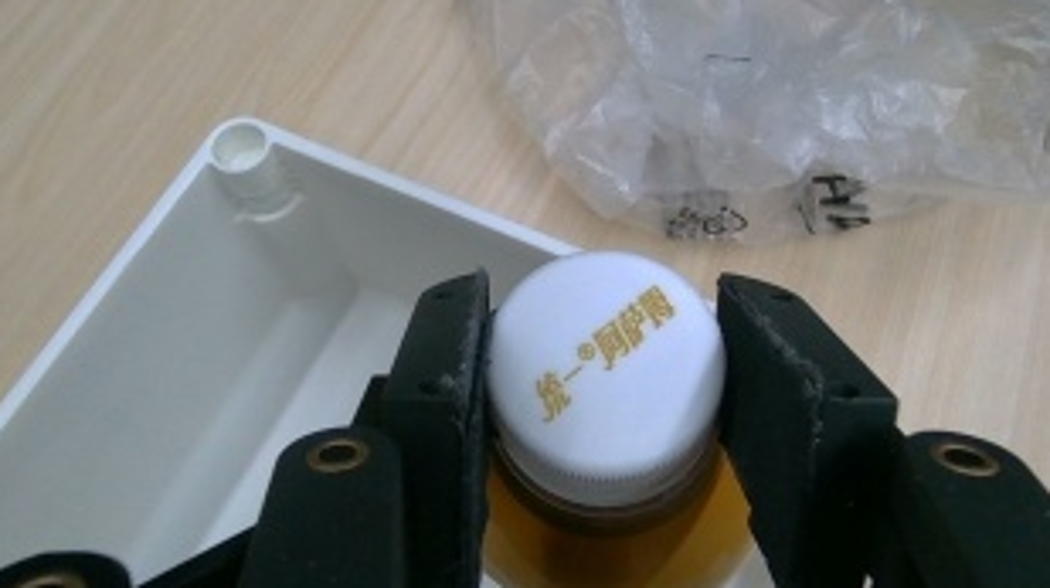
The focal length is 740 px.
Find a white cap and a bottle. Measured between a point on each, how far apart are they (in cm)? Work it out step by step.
White cap: pixel (606, 355), depth: about 9.2 cm
Bottle: pixel (616, 535), depth: about 9.6 cm
Gap in the image plane: about 2.4 cm
Depth gap = 9.6 - 9.2 = 0.4 cm
Straight-line distance = sqrt(gap in the image plane^2 + depth gap^2) = sqrt(2.4^2 + 0.4^2) = 2.4 cm
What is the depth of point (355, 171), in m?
0.20
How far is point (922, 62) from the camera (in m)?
0.22
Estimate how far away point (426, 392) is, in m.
0.08
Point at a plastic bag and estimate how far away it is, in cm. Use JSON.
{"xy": [803, 56], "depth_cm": 22.5}
